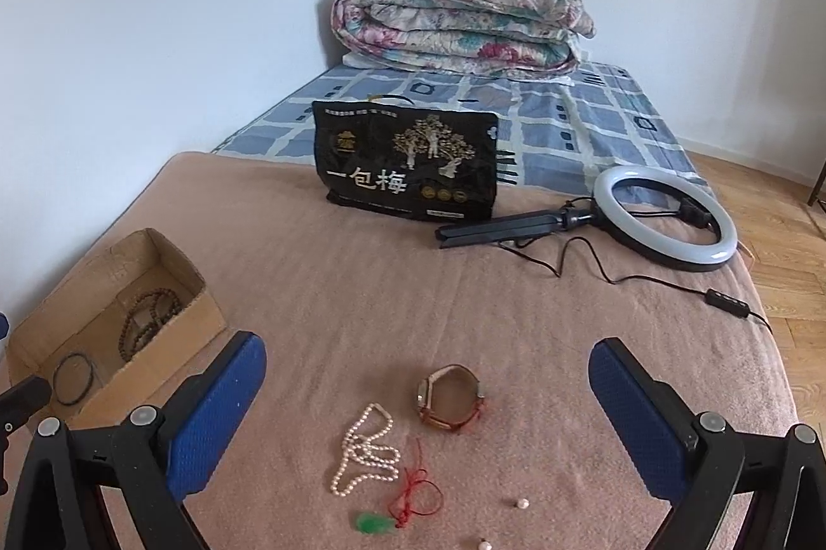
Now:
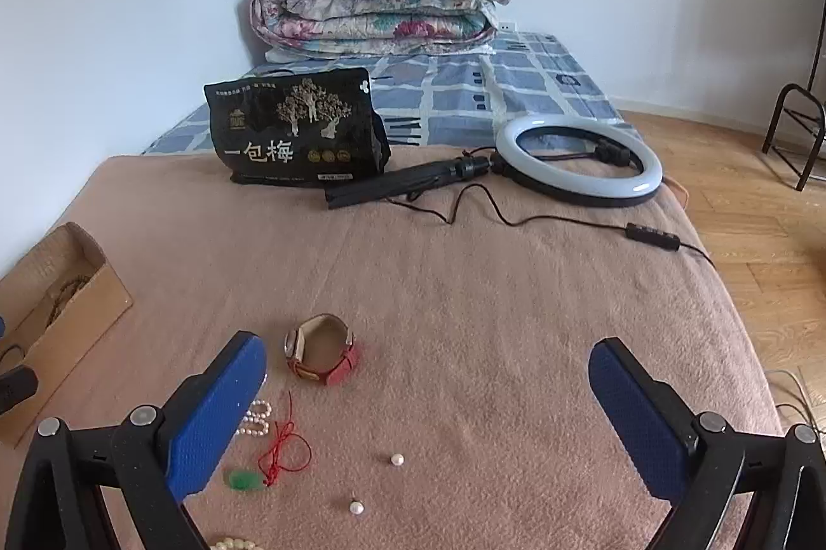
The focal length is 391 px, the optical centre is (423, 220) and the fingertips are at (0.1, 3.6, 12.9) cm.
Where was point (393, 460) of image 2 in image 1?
[519, 504]
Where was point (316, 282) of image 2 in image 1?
[436, 327]
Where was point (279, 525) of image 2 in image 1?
out of view
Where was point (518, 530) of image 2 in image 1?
out of view
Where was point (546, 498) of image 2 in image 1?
[636, 534]
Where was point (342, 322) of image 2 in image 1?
[473, 375]
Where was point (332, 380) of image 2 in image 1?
[462, 430]
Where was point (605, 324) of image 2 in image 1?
[689, 386]
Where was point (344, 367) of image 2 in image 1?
[474, 418]
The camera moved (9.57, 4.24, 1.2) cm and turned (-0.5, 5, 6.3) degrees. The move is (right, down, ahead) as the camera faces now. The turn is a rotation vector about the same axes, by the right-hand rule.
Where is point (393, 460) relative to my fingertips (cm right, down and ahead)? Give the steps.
Same point in image 1: (519, 504)
Lens distortion: too large to triangulate
Depth ≈ 22.8 cm
Right of the camera ≈ -2.0 cm
Down from the camera ≈ 16.3 cm
From the fingertips = (right, down, depth) − fingertips = (-2.0, 16.3, 22.8) − (0.1, 3.6, 12.9) = (-2.1, 12.7, 9.9) cm
Is that point where the fingertips would close? no
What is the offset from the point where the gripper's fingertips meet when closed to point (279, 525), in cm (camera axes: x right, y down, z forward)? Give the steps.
Same point in image 1: out of view, so can't triangulate
Depth ≈ 18.8 cm
Right of the camera ≈ -9.6 cm
Down from the camera ≈ 20.4 cm
From the fingertips = (right, down, depth) − fingertips = (-9.6, 20.4, 18.8) − (0.1, 3.6, 12.9) = (-9.7, 16.8, 5.9) cm
Is that point where the fingertips would close? no
